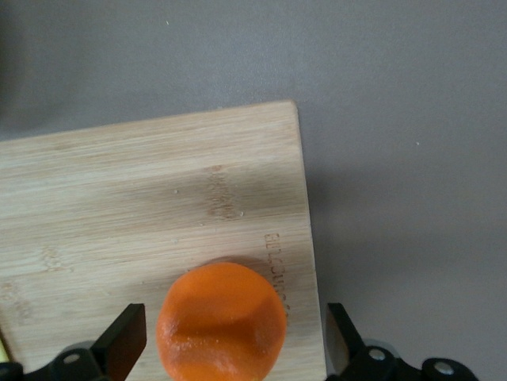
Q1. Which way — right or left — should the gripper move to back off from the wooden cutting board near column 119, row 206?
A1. right

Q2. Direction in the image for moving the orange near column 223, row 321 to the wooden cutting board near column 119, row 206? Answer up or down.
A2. up

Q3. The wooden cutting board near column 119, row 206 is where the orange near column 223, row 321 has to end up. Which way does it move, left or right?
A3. left

